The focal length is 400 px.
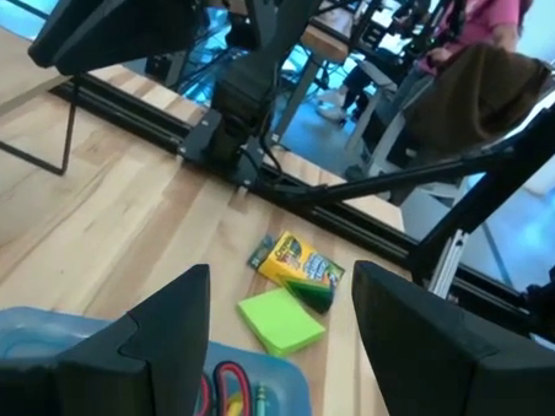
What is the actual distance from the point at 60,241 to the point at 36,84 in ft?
0.540

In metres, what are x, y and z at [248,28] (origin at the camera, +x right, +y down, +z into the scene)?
(-0.016, -0.099, 0.218)

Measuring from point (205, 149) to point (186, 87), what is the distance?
166.5 centimetres

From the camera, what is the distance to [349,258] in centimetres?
63.2

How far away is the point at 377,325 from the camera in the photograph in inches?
3.61

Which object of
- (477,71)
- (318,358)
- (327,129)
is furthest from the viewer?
(327,129)

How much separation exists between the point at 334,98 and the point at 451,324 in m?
3.178

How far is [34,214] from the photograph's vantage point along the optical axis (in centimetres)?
41.8

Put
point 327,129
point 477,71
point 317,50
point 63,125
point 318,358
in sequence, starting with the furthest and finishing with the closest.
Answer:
point 327,129 > point 317,50 > point 477,71 > point 63,125 > point 318,358

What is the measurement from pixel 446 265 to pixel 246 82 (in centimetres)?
39.9

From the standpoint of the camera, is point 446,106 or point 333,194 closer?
point 333,194

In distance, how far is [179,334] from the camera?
0.072m

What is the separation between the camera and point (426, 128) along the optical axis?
1.728 meters

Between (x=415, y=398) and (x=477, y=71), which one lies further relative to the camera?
(x=477, y=71)

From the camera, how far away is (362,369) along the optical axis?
1.565ft

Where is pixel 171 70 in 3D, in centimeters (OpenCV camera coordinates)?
(-52.4, -67.5, 191.6)

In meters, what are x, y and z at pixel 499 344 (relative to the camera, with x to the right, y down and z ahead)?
(0.035, 0.021, 0.065)

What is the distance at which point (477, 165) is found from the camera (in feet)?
1.851

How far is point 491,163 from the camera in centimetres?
55.8

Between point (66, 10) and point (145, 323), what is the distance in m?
0.219

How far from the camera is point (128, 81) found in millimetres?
713

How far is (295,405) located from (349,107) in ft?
9.296
